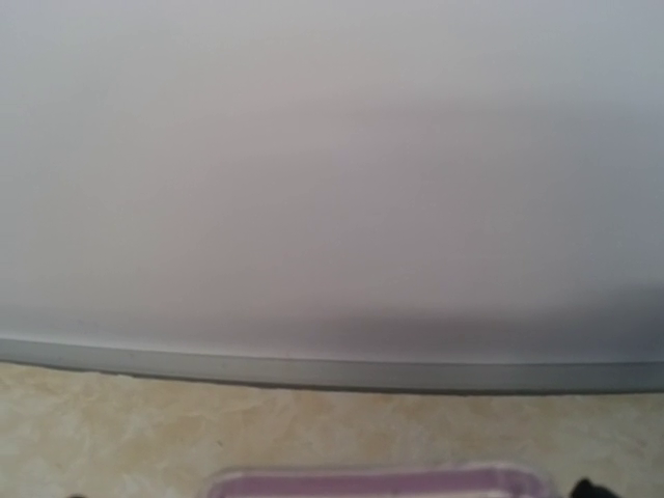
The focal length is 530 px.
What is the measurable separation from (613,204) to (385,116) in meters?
0.12

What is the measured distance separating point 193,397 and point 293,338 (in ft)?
0.24

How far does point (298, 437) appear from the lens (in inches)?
11.35

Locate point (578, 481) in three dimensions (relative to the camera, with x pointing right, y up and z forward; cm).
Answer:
(13.2, -12.2, 24.9)

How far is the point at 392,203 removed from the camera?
260 millimetres

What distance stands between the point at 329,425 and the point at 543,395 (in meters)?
0.13

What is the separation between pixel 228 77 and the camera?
0.749 ft

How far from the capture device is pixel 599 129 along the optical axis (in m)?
0.22

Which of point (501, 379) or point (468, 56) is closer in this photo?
point (468, 56)

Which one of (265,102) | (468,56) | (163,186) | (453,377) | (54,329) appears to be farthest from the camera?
(54,329)

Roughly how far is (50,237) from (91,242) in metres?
0.03

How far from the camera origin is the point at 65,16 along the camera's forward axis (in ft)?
0.71

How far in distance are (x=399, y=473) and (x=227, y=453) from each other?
0.10 meters

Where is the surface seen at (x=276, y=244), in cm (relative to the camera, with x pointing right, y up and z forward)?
(-2.7, 0.3, 28.6)

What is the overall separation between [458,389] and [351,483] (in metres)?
0.09

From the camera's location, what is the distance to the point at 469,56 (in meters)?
0.21

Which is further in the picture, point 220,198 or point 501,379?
point 501,379

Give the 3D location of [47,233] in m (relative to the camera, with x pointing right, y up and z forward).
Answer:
(-0.172, 0.010, 0.303)

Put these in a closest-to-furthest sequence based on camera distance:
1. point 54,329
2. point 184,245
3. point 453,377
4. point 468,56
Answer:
1. point 468,56
2. point 184,245
3. point 453,377
4. point 54,329

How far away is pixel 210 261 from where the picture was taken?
30.0cm

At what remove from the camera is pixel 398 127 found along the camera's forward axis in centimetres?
23.4

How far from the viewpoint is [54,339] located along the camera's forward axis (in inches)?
14.56

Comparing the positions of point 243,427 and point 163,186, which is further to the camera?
point 243,427
